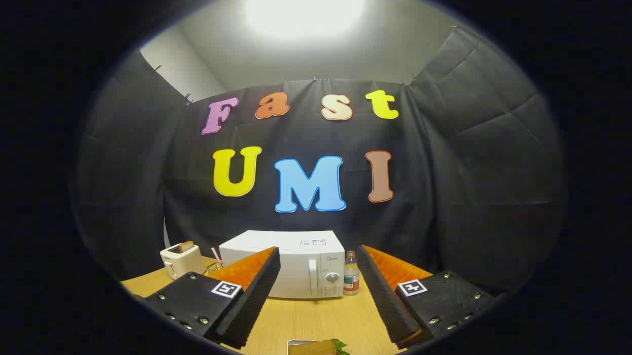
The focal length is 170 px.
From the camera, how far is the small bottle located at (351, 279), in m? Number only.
0.430
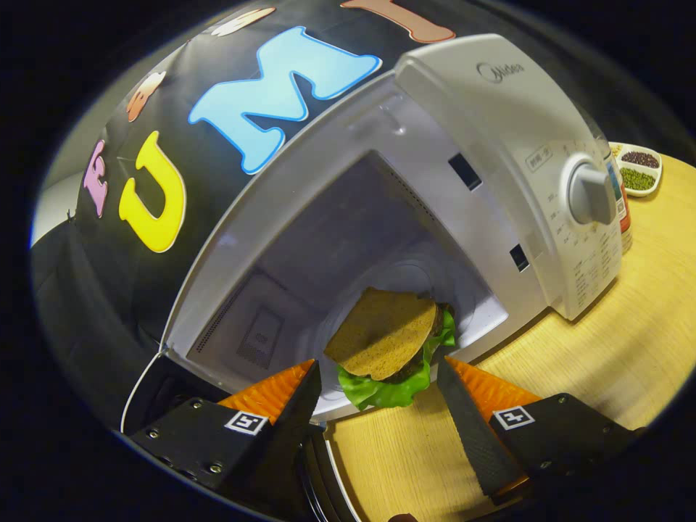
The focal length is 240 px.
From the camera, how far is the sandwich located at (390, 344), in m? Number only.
0.164
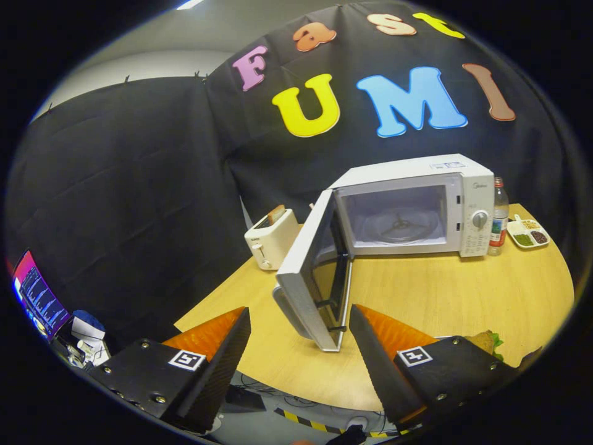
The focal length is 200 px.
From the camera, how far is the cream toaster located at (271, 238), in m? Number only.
0.597
